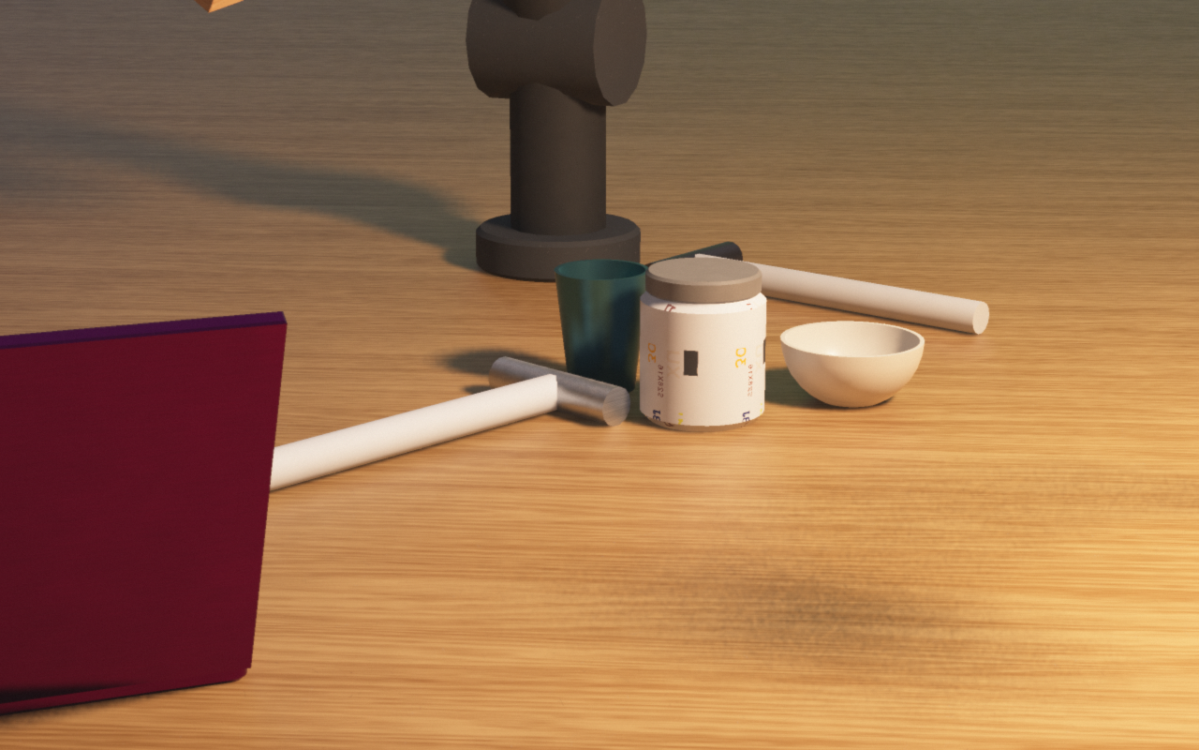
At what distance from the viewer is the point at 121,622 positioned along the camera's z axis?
1.026 m

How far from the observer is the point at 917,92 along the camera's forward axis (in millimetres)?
2955

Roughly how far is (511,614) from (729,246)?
0.802m

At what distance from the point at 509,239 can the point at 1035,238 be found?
1.663 feet

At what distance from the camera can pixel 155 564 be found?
39.66 inches

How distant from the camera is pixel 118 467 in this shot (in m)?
0.958

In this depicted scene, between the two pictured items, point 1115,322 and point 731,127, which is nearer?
point 1115,322

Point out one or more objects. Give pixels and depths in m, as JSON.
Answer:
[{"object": "hammer", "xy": [858, 294], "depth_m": 1.774}]

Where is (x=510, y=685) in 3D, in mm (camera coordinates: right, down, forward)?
(-42, 149, 1076)

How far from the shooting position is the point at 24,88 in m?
2.981

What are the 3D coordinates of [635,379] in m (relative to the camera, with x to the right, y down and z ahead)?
(0.025, 0.003, 1.575)

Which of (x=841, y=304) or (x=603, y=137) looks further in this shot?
(x=603, y=137)

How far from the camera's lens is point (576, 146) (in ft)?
6.207

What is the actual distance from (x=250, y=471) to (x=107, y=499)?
63 mm

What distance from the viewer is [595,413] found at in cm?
148.5

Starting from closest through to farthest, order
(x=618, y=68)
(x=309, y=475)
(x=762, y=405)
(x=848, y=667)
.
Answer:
1. (x=848, y=667)
2. (x=309, y=475)
3. (x=762, y=405)
4. (x=618, y=68)

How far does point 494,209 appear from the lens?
86.44 inches

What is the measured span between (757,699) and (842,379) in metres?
0.477
